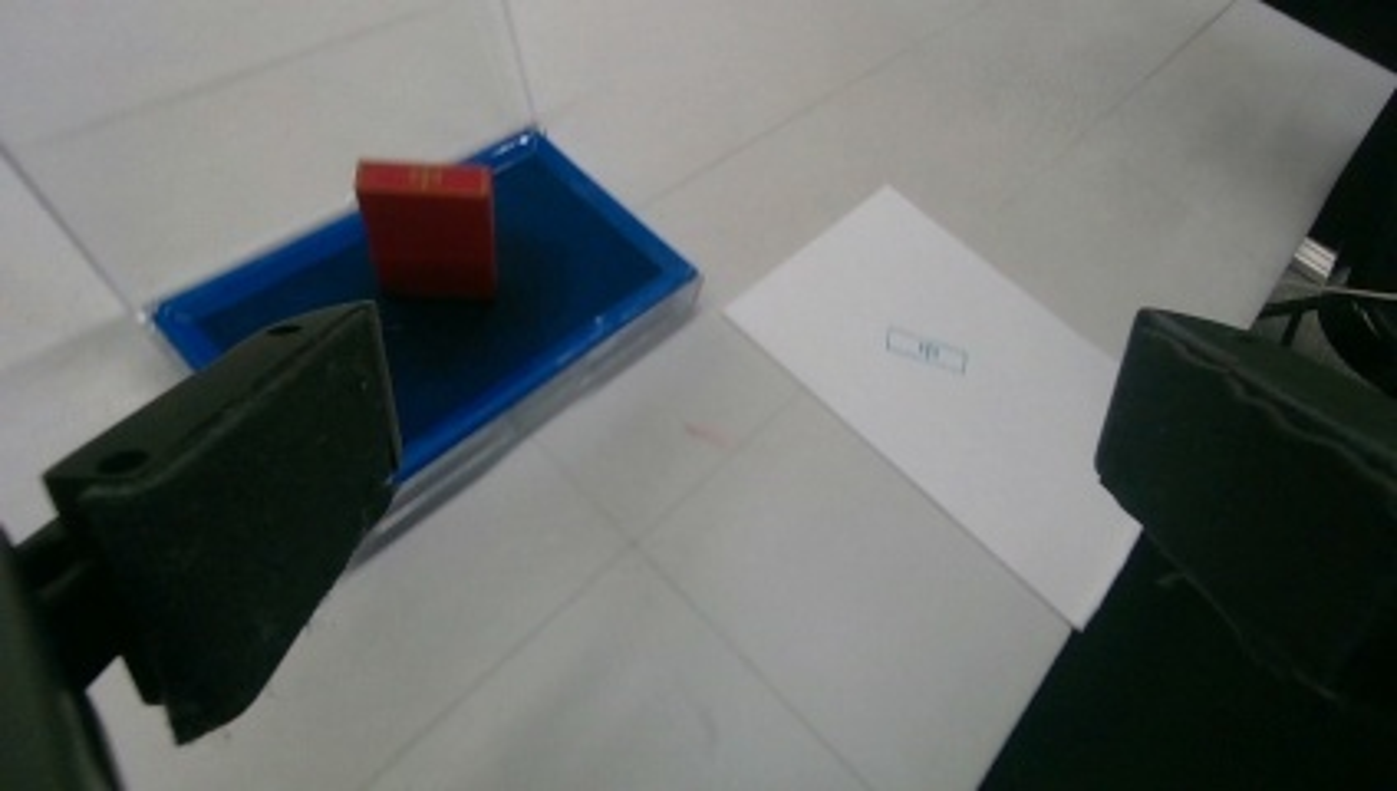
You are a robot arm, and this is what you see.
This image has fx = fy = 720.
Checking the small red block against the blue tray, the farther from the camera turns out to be the blue tray.
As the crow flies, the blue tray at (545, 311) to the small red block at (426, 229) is 4.3cm.
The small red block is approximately 3.2cm in width.
